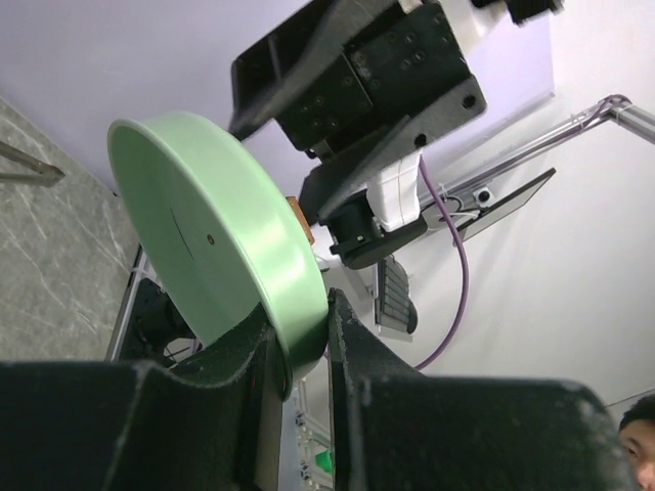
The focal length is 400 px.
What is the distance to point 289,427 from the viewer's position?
90.9cm

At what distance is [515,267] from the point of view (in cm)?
111.8

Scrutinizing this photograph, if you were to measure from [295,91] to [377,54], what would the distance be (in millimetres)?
69

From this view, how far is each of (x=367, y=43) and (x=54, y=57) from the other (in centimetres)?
64.3

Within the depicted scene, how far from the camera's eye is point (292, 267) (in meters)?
0.11

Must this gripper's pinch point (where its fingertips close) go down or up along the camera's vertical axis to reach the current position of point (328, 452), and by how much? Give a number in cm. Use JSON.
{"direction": "down", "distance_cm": 50.7}

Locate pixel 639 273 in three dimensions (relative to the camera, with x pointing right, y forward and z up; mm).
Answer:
(953, 1206, -78)

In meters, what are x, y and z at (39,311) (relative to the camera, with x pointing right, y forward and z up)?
(-0.356, 0.492, -0.079)

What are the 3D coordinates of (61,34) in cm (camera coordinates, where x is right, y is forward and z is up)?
(-40.3, 60.4, 32.6)

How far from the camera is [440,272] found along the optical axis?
1084mm

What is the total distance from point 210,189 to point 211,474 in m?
0.07

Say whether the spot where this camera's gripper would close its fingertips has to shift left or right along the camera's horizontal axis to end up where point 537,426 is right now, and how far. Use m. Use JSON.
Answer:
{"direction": "right", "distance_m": 0.022}

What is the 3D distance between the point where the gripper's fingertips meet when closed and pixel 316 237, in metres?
0.42

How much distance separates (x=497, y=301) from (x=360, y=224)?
81.1 cm

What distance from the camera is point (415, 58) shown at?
0.672ft

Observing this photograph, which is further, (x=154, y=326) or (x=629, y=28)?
(x=629, y=28)

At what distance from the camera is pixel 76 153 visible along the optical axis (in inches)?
27.89

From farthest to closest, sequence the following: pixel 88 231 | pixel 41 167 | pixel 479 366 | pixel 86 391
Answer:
pixel 479 366 → pixel 88 231 → pixel 41 167 → pixel 86 391

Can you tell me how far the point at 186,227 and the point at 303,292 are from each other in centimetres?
9.1

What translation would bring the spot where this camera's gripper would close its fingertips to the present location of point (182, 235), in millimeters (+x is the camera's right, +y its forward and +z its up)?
(-60, 35, 23)

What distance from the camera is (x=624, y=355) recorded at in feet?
4.89

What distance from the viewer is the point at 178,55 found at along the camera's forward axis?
65.0cm

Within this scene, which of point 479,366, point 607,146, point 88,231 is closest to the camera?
point 88,231

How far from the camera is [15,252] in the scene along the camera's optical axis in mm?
502

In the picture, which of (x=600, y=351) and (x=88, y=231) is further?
(x=600, y=351)

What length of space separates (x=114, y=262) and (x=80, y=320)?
0.443 feet

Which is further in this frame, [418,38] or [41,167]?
[41,167]
